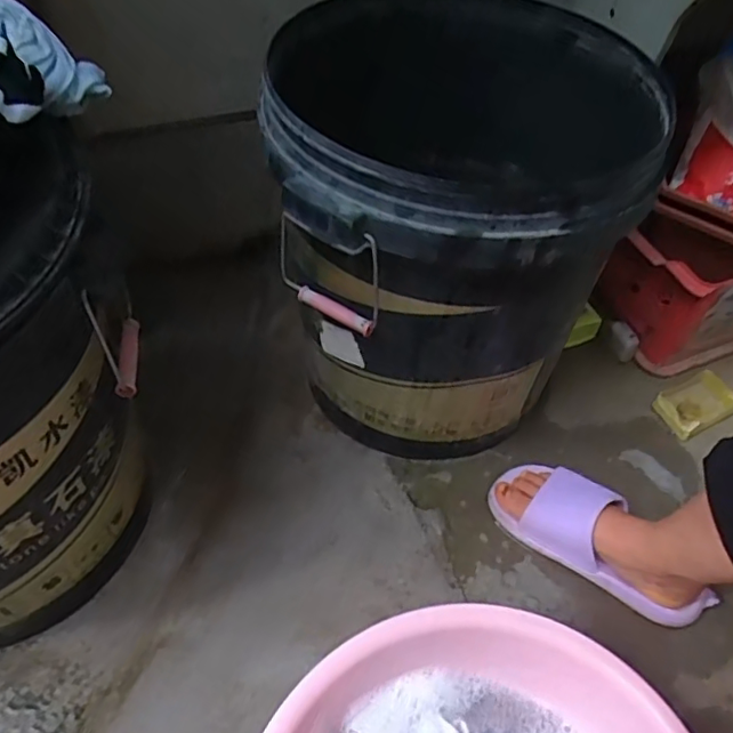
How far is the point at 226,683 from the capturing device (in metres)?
0.62

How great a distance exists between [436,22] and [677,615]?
27.03 inches

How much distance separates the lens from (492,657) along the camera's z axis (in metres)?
0.55

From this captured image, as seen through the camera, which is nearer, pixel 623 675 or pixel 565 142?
pixel 623 675

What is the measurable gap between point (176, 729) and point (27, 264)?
451 millimetres

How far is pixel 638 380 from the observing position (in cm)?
87.2

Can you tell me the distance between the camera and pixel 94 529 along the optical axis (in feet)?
1.99

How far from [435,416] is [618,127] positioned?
38.8cm

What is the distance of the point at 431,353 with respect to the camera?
1.995 ft

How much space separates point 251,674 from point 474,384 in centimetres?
36.1

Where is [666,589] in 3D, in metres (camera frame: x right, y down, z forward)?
(0.307, 0.228, 0.624)

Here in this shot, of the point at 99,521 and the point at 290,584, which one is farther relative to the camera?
the point at 290,584

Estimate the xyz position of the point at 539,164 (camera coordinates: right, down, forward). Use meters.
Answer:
(0.224, -0.260, 0.816)

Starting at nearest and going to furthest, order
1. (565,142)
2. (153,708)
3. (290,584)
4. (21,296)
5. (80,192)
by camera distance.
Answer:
(21,296)
(80,192)
(153,708)
(290,584)
(565,142)

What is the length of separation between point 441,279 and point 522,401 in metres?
0.26

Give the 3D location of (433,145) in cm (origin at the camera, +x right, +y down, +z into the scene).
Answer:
(8.8, -28.5, 82.7)

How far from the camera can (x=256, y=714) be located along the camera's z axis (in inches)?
23.39

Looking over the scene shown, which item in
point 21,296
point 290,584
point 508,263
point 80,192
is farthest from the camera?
point 290,584

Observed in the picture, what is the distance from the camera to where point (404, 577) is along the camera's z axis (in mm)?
674

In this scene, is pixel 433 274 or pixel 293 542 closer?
pixel 433 274

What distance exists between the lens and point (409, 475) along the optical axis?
75.7cm

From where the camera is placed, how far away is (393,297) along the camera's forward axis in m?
0.56

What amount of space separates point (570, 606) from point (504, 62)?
596mm
